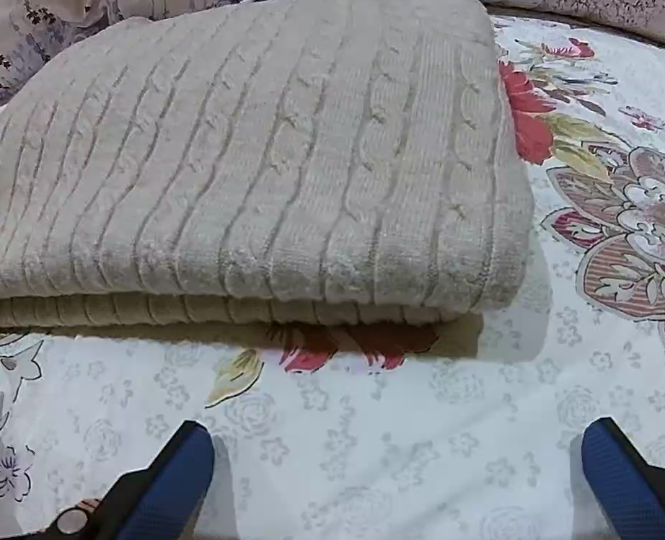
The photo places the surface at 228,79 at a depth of 15.8 cm.
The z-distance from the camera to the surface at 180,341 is 14.5 cm.
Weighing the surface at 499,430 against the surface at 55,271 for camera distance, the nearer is the surface at 499,430.
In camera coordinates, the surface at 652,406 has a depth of 10.5 cm.
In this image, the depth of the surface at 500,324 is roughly 13.2 cm.
